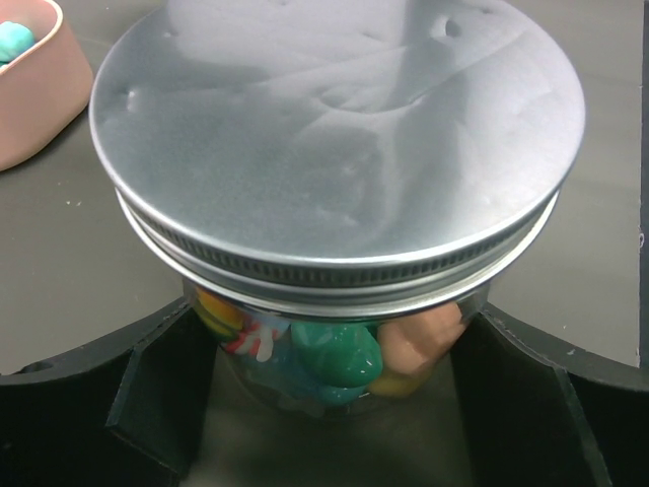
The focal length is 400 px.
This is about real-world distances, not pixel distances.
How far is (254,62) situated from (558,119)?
56 millimetres

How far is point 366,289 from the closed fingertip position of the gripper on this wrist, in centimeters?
8.7

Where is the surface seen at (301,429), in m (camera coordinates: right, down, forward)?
(-0.009, 0.057, 0.121)

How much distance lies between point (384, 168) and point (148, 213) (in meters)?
0.037

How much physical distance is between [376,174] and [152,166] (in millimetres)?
36

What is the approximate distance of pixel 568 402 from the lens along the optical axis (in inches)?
2.69

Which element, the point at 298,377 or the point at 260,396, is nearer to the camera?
the point at 298,377

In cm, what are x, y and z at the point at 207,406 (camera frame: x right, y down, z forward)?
(-3.9, 5.1, 12.4)

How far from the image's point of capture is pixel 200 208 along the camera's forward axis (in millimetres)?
60

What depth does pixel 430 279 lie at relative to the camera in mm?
64

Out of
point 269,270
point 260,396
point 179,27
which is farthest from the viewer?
point 260,396

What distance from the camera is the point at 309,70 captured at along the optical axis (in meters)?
0.073

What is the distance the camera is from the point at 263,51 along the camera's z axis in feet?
0.250

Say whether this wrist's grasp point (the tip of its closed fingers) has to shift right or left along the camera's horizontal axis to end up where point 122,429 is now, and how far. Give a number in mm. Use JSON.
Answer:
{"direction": "left", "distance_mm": 42}

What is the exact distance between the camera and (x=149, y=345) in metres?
0.090

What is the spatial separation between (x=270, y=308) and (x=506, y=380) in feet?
0.201

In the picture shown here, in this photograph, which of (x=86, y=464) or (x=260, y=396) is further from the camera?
(x=260, y=396)

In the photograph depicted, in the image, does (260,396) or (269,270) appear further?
(260,396)

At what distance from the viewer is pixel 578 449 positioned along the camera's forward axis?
0.216 ft

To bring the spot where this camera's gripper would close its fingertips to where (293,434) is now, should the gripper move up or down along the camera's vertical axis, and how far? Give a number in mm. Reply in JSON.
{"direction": "down", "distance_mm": 39}

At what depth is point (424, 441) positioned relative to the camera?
0.390 ft

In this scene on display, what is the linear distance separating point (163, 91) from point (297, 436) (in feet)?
0.331

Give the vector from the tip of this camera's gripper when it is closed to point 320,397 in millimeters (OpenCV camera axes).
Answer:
(-3, 19, -50)

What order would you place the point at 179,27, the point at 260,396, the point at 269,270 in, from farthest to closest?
the point at 260,396 > the point at 179,27 > the point at 269,270

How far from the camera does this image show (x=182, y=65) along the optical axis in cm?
7.5

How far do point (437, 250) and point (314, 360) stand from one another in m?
0.041

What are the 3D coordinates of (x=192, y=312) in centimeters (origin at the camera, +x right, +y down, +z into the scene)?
(-4.0, 2.0, 11.6)
